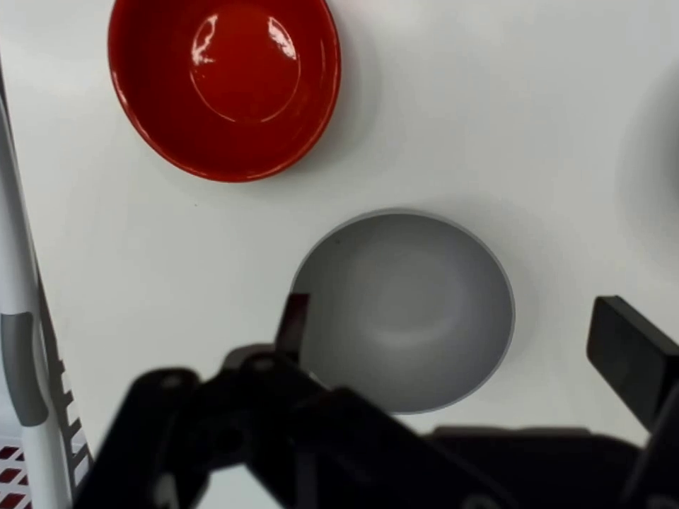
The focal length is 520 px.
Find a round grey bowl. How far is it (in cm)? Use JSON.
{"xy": [409, 327], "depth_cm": 47.0}
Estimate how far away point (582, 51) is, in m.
0.385
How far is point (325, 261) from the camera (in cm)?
43.1
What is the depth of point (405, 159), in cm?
41.9
